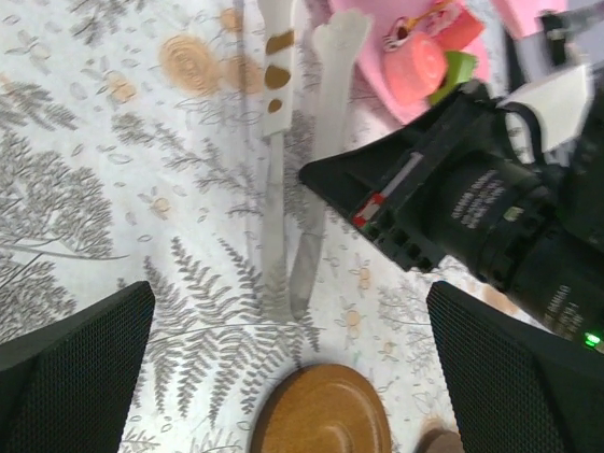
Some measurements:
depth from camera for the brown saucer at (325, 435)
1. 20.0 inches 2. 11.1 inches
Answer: 2.
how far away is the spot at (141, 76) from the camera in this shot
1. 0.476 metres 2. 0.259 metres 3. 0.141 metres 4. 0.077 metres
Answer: 2.
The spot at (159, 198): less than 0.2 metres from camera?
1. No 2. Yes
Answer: 1.
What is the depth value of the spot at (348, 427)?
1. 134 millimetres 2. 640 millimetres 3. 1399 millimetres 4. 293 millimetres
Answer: 4.
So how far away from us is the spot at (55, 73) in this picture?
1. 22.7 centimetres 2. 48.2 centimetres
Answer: 1.
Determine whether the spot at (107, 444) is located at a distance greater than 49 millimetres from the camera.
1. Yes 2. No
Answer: 1.
